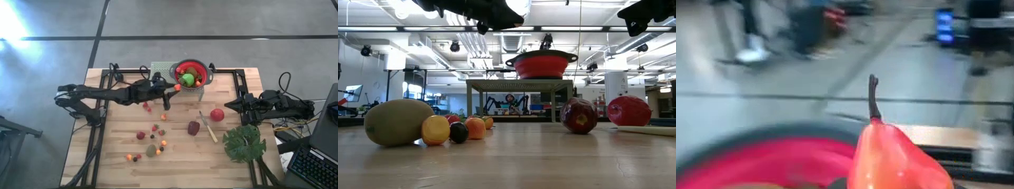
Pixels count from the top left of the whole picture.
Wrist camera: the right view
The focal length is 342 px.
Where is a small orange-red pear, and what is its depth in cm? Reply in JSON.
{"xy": [898, 186], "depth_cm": 8.5}
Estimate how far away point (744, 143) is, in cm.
31.4
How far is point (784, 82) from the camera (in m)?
3.588
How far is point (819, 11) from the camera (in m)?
4.182
